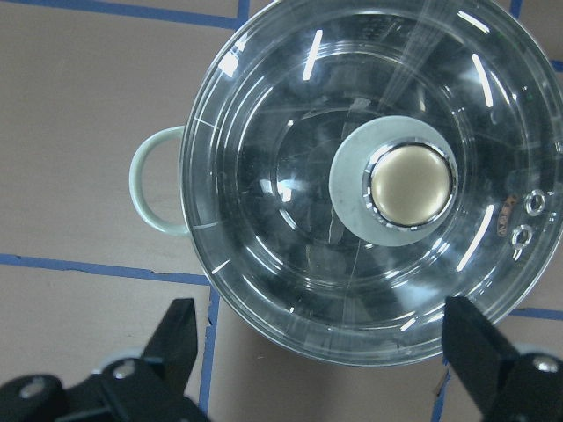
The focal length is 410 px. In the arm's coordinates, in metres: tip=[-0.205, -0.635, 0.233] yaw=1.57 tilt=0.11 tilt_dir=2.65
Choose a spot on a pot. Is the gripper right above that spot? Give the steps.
Pot: at (372, 149)
Where the gripper would land: (295, 230)
Gap right in the image ≈ 0.034 m
Gap up in the image ≈ 0.062 m
Image right, in the arm's axes = (cos(yaw), sin(yaw)) = (cos(1.57), sin(1.57)) = (0.001, 1.000)
Image up, in the arm's axes = (-sin(yaw), cos(yaw)) = (-1.000, 0.001)
Move = gap right × image right + gap up × image up = 0.034 × (0.001, 1.000) + 0.062 × (-1.000, 0.001) = (-0.062, 0.034) m
New position = tip + move = (-0.205, -0.635) + (-0.062, 0.034) = (-0.267, -0.601) m
Length of the move = √((-0.062)² + 0.034²) = 0.071 m
Lined up (within 0.02 m)? 0.071 ≥ 0.02, so no
